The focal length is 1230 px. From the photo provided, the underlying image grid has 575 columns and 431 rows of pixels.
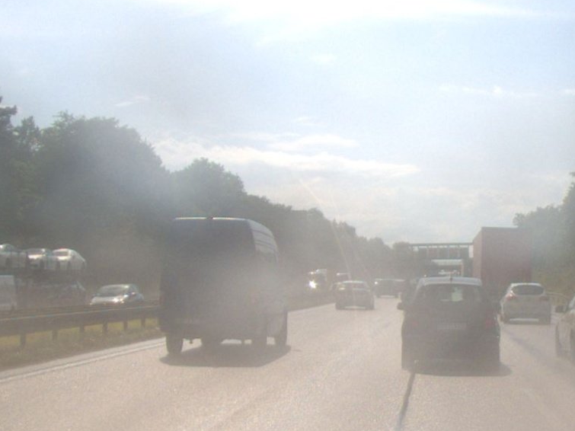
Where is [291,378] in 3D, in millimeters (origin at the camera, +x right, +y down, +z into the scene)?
(60, 2423, 19292)

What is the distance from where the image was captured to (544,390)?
1712cm

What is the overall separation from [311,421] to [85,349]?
13695 millimetres

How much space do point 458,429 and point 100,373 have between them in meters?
8.89

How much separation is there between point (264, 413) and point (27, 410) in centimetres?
282

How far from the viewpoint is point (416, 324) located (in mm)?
20681

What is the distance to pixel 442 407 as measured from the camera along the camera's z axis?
49.2ft

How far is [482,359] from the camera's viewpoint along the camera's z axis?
20724mm

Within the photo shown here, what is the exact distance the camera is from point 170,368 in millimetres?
21531

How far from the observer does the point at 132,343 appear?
29340 millimetres

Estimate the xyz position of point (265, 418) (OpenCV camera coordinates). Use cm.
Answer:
(-25, 219, 1404)

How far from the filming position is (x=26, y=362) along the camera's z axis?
22659mm

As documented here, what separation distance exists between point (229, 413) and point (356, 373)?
6.12m

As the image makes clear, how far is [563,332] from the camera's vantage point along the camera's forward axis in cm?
2445

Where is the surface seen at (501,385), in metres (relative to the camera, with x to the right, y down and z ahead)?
(3.12, 2.38, 17.74)

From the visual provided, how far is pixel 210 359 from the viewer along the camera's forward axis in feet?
78.3
